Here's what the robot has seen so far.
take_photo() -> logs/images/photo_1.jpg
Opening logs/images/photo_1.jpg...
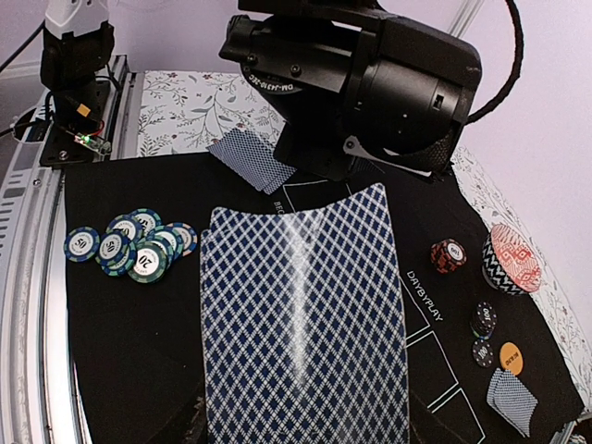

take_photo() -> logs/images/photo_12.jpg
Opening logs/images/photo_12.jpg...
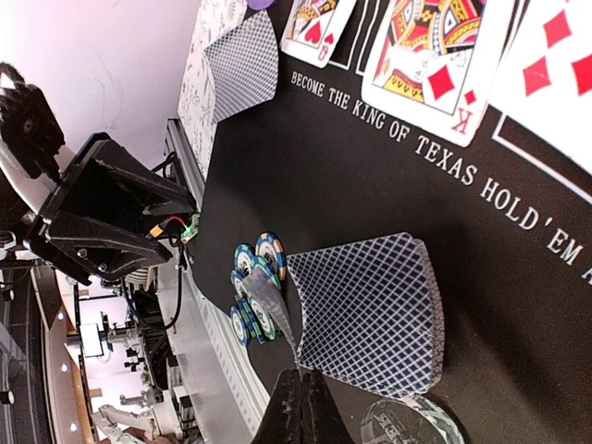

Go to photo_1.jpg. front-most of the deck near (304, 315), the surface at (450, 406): The deck near (304, 315)
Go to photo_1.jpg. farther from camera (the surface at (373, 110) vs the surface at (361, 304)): The surface at (373, 110)
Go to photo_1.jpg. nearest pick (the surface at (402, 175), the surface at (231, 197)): The surface at (231, 197)
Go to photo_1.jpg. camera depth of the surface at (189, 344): 24.0 cm
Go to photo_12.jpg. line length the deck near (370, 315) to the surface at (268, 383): 16.6 cm
